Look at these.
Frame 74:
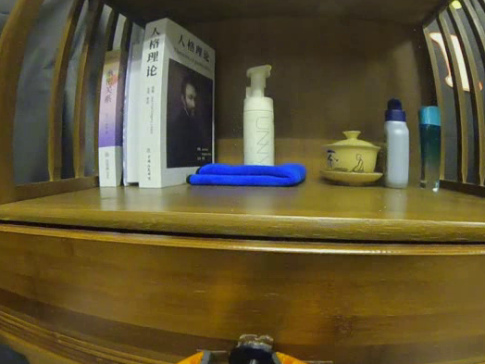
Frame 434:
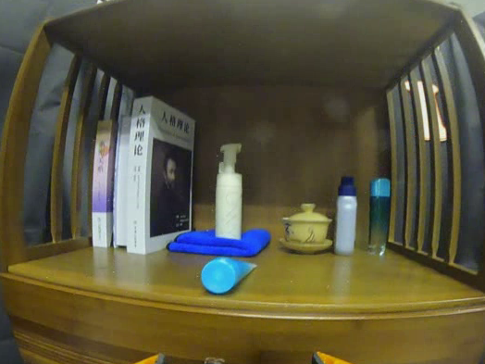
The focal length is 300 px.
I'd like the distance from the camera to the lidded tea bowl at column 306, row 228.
45.1 cm
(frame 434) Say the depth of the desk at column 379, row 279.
29.3 cm
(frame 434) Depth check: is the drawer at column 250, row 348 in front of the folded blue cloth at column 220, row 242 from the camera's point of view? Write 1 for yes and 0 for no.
1
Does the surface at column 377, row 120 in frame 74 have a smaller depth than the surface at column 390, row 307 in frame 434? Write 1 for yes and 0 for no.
0
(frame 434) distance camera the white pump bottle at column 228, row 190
49.6 cm
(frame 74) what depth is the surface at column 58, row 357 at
16.5 cm
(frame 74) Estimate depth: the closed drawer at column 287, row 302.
12.7 cm
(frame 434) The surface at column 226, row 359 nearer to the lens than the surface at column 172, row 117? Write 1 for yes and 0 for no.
1
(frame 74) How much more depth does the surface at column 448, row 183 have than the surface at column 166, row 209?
21.1 cm
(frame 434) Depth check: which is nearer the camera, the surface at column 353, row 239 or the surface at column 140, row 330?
the surface at column 140, row 330
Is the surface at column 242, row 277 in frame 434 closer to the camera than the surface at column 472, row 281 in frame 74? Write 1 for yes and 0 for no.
0
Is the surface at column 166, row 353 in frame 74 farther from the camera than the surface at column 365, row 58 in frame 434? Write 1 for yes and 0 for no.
0
